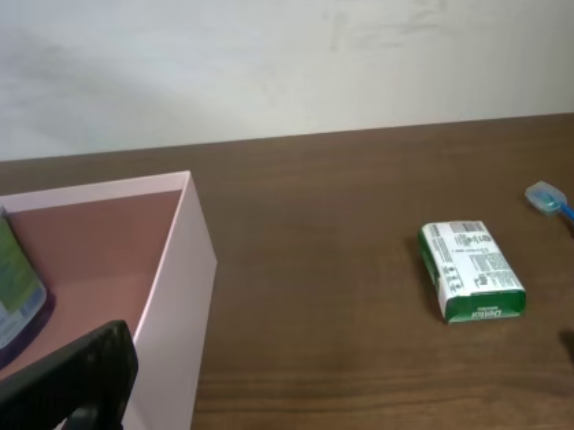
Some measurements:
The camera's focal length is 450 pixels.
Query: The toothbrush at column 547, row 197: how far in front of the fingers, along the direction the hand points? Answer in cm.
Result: 30.6 centimeters.
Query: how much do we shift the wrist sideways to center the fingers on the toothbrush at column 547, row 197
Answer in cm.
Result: 18.8 centimeters to the right.
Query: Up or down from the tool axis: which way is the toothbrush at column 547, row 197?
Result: Down.
